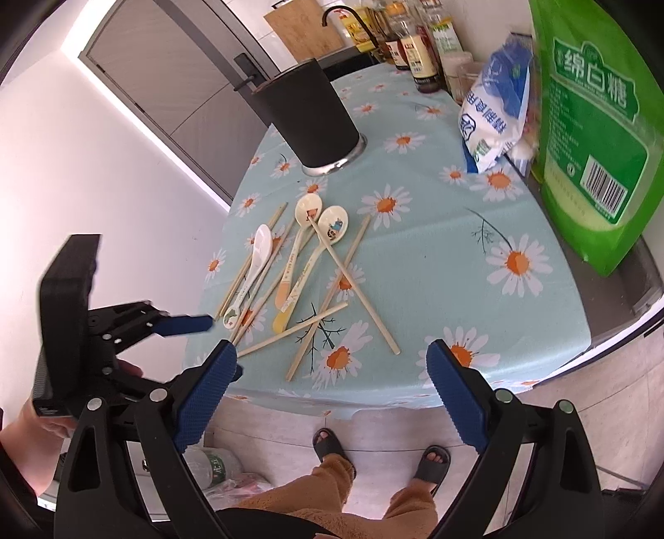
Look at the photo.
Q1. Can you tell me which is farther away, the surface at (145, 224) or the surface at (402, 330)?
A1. The surface at (145, 224).

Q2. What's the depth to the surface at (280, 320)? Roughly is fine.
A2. ~258 millimetres.

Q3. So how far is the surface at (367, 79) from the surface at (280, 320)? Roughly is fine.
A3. ~681 millimetres.

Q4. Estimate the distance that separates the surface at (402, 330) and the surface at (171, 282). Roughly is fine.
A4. ~1548 millimetres.

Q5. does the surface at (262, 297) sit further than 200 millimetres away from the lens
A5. Yes.

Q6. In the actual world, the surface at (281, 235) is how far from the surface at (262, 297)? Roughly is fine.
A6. ~93 millimetres.

